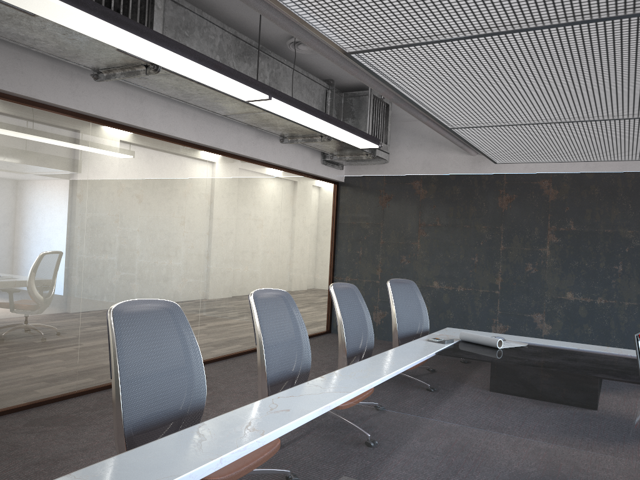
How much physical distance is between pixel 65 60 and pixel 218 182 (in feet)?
8.31

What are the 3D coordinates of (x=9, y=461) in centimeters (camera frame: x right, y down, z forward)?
(-192, 137, 342)

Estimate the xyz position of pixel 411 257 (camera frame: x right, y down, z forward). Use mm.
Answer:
(1375, 267, 8321)

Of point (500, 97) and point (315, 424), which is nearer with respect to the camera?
point (315, 424)

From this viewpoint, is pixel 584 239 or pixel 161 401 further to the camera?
pixel 584 239

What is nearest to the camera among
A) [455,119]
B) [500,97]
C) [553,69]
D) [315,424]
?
[315,424]

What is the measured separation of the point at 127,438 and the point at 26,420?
260 centimetres

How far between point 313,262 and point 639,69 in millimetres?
6173

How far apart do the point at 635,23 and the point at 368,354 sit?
275cm

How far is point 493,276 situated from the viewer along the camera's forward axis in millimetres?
7739

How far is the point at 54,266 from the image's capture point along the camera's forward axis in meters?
4.59

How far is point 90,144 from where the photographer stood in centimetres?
484

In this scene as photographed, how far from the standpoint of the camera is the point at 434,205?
8180mm

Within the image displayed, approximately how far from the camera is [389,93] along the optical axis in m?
4.96

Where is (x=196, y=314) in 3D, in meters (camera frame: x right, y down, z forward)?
(-1.37, 0.83, 6.14)

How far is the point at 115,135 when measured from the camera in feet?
16.7

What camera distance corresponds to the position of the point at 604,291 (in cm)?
706

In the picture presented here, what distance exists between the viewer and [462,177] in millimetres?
7987

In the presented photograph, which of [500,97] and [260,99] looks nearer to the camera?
[500,97]

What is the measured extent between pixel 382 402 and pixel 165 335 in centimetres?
100

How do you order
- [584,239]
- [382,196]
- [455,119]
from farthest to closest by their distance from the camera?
[382,196] > [584,239] > [455,119]

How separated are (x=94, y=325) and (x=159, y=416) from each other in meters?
3.04

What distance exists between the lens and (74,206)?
4.73 metres
